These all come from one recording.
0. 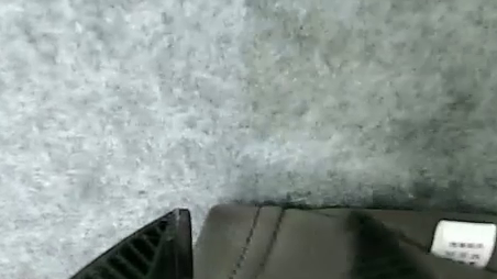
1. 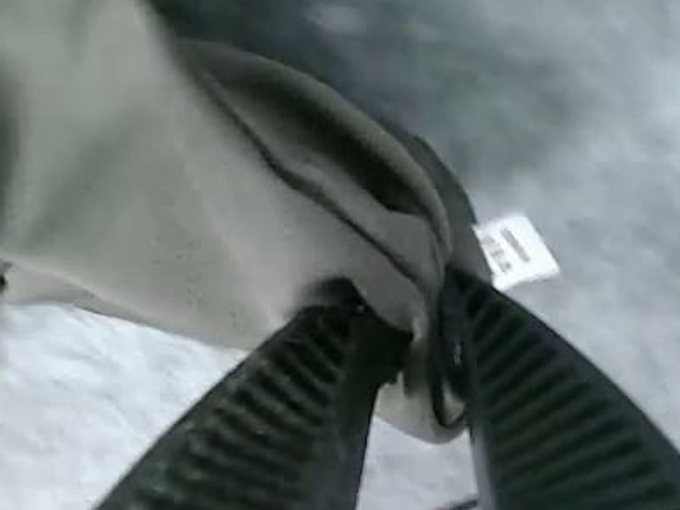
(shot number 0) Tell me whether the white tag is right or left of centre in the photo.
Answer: Right.
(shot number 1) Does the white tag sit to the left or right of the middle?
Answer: Right.
